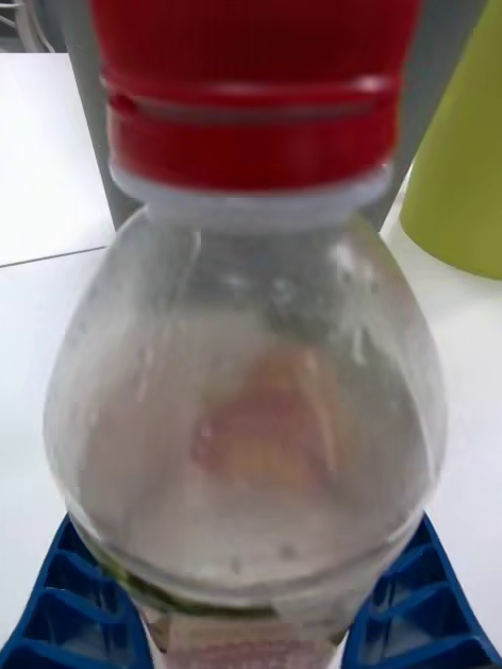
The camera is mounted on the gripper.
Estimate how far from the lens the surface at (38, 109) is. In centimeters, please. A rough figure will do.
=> 55 cm
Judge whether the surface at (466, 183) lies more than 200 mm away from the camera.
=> Yes
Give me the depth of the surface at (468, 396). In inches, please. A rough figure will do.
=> 11 in
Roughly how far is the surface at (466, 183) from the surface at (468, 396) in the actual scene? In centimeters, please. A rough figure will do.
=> 17 cm
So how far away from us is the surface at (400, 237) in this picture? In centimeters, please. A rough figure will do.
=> 40 cm
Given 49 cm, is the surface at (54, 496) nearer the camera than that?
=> Yes
